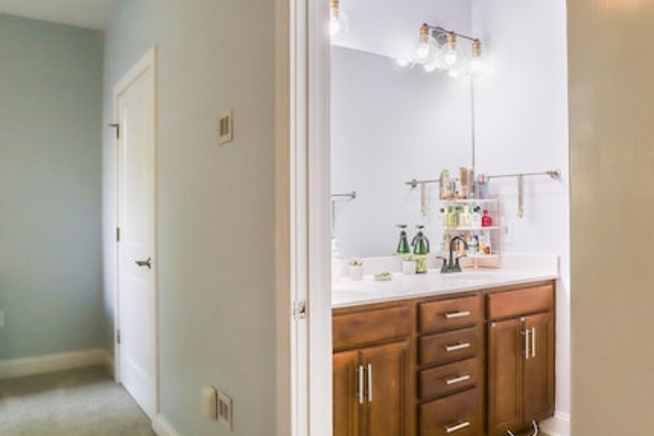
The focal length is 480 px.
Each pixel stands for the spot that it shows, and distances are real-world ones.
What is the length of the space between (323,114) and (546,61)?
1.85 metres

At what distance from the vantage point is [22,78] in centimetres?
326

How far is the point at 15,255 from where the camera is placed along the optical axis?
329 cm

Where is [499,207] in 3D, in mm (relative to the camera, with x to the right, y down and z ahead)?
(1027, -69, 2932)

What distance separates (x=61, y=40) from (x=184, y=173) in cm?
222

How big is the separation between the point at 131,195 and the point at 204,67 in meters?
1.31

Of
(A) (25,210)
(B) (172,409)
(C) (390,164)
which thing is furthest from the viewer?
(A) (25,210)

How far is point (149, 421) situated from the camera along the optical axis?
8.52 ft

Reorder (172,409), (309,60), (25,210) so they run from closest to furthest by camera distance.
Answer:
(309,60), (172,409), (25,210)

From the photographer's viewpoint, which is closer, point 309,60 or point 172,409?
point 309,60

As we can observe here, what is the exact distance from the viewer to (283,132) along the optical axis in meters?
1.41

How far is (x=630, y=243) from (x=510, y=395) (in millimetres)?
2089

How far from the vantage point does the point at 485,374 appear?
2.26 meters

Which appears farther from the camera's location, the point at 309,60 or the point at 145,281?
the point at 145,281

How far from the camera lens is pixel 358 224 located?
2585 millimetres

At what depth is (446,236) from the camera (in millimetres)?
2916

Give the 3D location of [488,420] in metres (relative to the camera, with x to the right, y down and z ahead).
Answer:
(0.73, 0.92, 2.27)

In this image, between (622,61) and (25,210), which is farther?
(25,210)

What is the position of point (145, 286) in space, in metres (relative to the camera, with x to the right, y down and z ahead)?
(-1.03, 0.39, 2.64)

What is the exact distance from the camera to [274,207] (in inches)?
58.1

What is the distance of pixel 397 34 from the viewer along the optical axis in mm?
2766

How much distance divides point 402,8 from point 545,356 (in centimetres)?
206

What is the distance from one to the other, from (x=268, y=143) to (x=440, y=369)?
1228 millimetres
